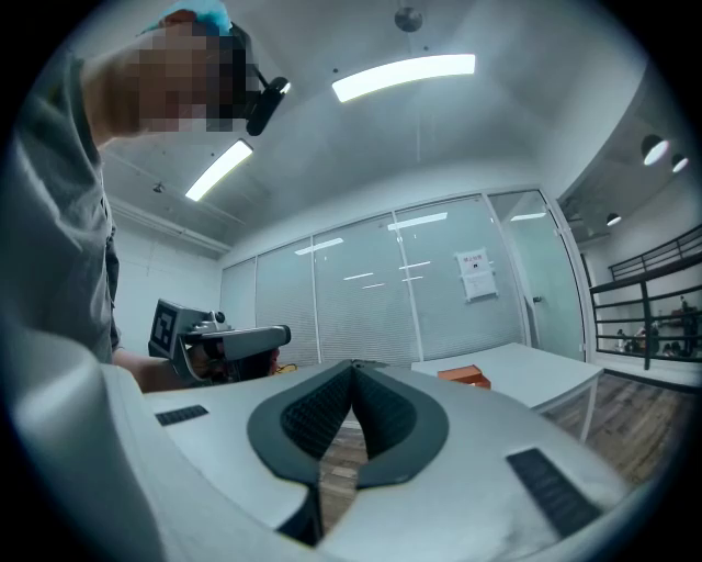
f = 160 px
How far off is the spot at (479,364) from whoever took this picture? 3.2 ft
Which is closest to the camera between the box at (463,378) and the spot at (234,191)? the box at (463,378)
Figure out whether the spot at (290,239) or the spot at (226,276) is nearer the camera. the spot at (290,239)
